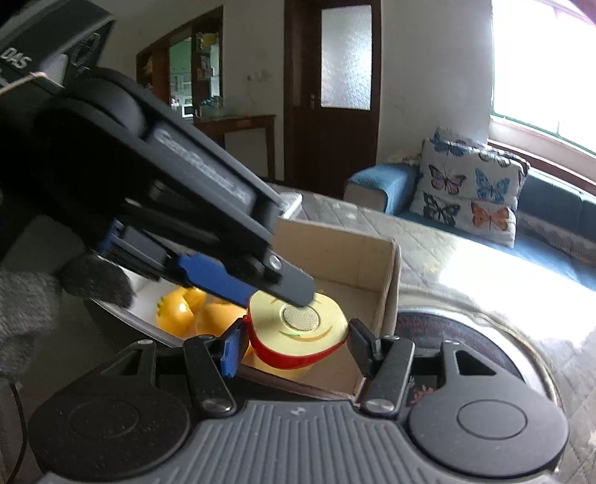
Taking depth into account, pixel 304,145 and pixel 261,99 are 58.8 cm apart.
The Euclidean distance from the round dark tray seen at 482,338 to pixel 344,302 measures 16.0 cm.
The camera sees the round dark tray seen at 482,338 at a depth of 23.8 cm.
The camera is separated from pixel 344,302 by 28.4 cm.
